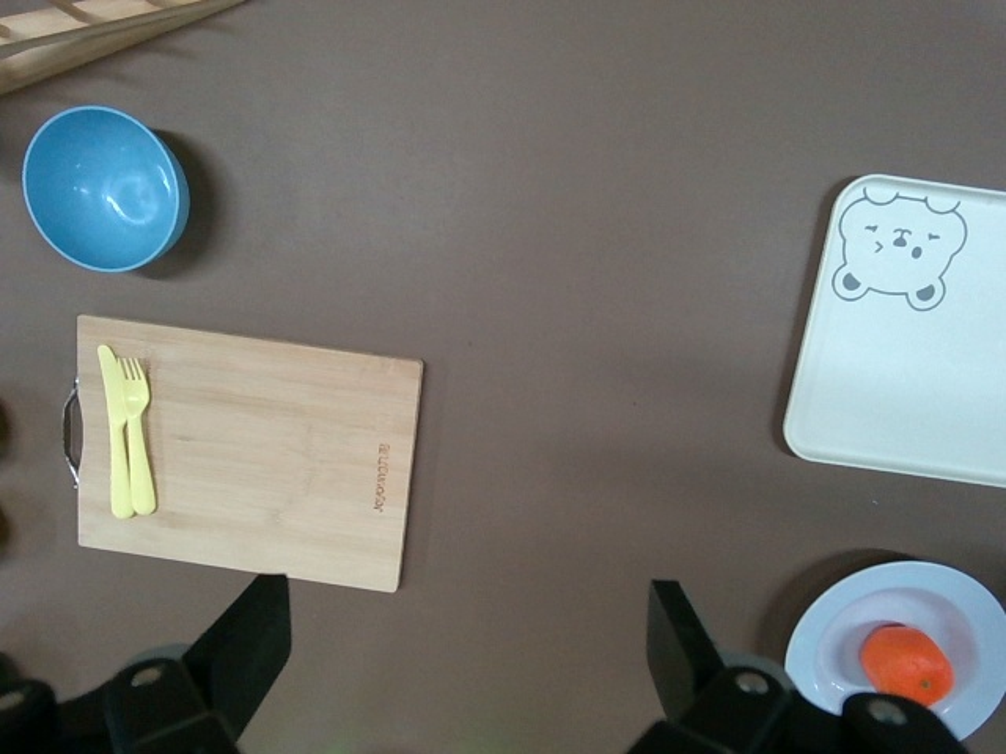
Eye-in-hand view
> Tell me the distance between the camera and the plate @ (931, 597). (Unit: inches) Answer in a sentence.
It's 23.8 in away.
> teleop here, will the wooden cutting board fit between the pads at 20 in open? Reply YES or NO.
YES
